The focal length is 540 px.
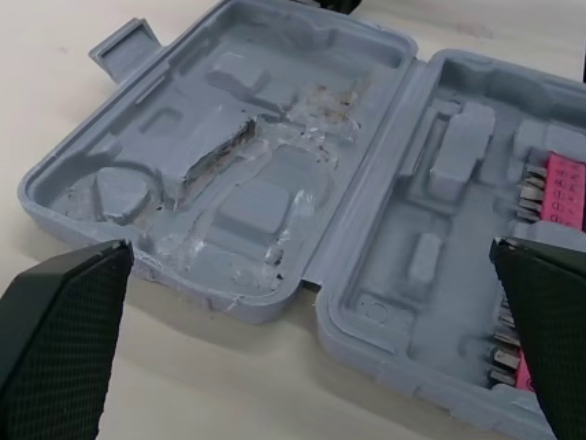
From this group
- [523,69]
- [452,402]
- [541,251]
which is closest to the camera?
[541,251]

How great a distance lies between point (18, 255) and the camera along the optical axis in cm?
21.0

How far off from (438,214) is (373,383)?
0.080 meters

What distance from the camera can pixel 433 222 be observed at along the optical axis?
0.745 feet

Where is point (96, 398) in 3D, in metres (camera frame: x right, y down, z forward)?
(-0.031, 0.028, 0.083)

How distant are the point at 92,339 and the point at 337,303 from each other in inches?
4.50

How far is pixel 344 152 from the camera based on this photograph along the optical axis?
9.87 inches

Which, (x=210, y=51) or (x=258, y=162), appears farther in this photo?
(x=210, y=51)

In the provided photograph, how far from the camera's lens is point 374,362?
173mm

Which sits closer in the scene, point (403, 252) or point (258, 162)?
point (403, 252)

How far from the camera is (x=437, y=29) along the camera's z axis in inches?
14.05

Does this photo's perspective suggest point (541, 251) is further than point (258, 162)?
No

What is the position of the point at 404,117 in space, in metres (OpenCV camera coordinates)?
(0.053, -0.049, 0.259)

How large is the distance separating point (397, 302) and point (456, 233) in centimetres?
4.6

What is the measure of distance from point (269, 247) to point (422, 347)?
6.9cm

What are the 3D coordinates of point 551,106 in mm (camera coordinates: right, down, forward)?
(137, -60, 289)

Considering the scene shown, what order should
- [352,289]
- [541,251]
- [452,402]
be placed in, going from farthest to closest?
[352,289]
[452,402]
[541,251]

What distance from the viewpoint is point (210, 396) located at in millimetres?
179

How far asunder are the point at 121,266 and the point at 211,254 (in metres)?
0.115

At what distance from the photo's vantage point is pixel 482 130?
25.7 cm

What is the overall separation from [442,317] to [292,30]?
198 mm

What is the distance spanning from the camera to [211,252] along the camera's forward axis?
0.211 meters

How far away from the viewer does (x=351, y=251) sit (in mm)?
205
